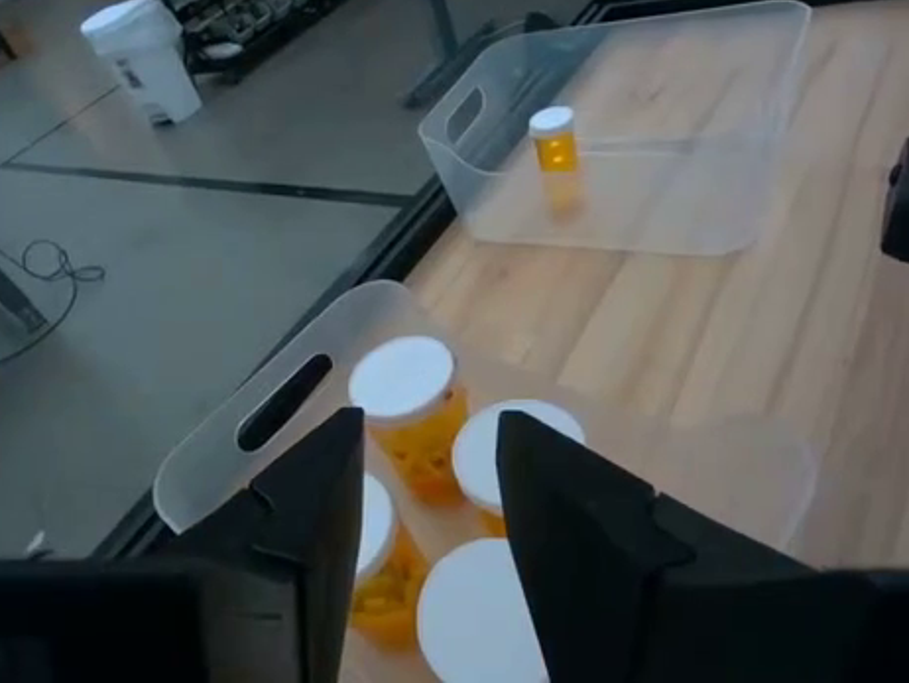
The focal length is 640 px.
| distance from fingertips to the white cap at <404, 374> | 158 millimeters. |
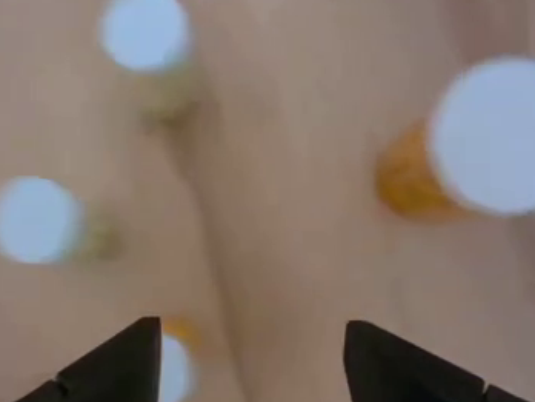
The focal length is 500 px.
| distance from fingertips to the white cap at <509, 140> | 98 millimeters. |
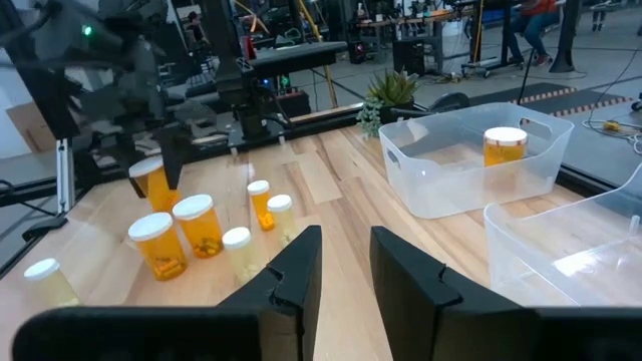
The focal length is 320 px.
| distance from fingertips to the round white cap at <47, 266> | 347 millimeters. |
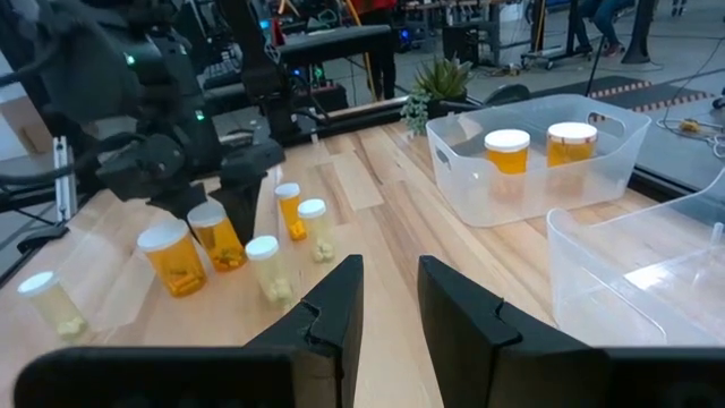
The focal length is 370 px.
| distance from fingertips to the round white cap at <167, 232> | 299 millimeters. |
